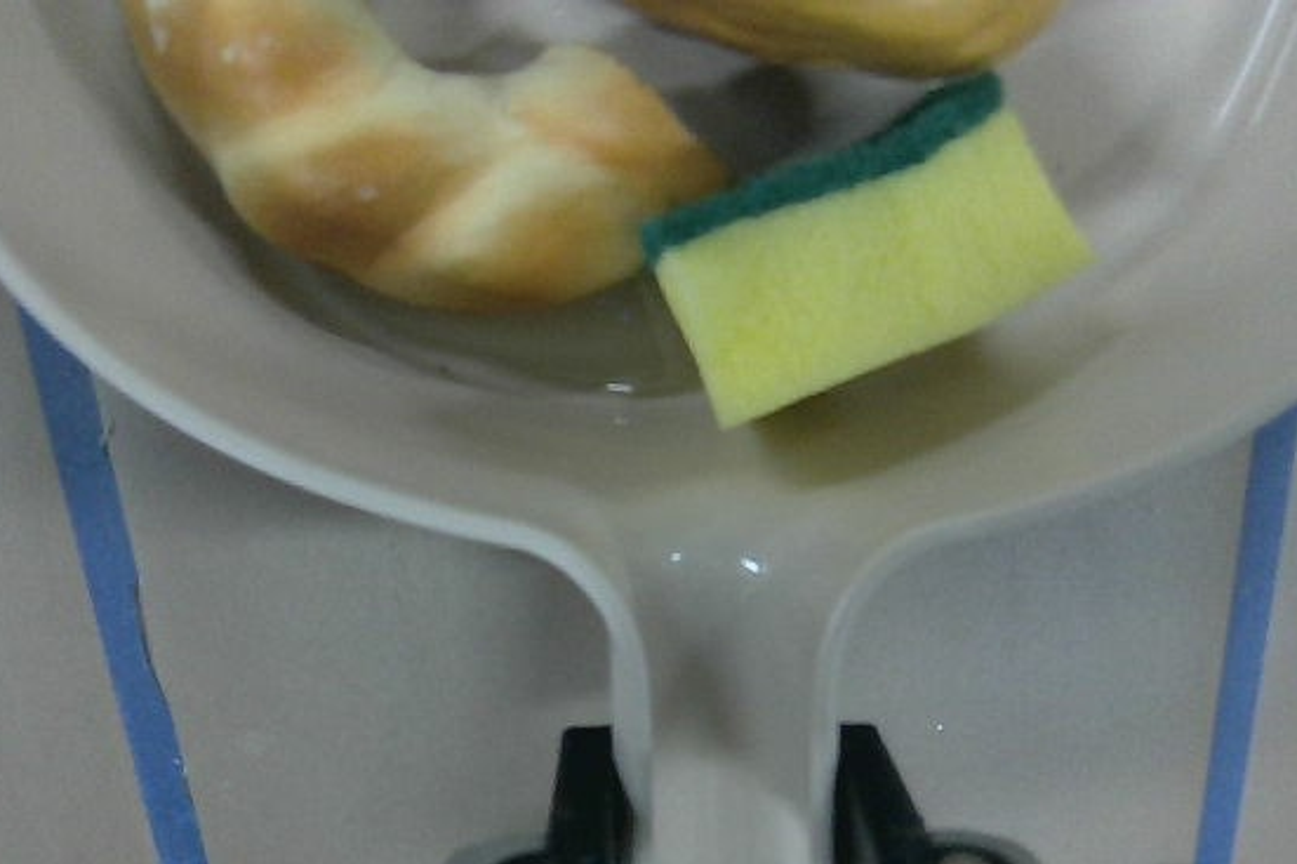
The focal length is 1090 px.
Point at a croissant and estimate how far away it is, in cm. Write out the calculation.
Pixel: (479, 194)
Edge pixels: (382, 292), (427, 69)
Apparent span = sqrt((427 - 382)^2 + (292 - 69)^2) = 227 px
Actual span ≈ 3.3 cm
Distance from the camera = focal length * actual span / apparent span = 1090 * 3.3 / 227 = 15.8 cm
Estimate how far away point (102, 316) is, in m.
0.14
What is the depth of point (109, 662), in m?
0.21
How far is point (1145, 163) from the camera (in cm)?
18.1
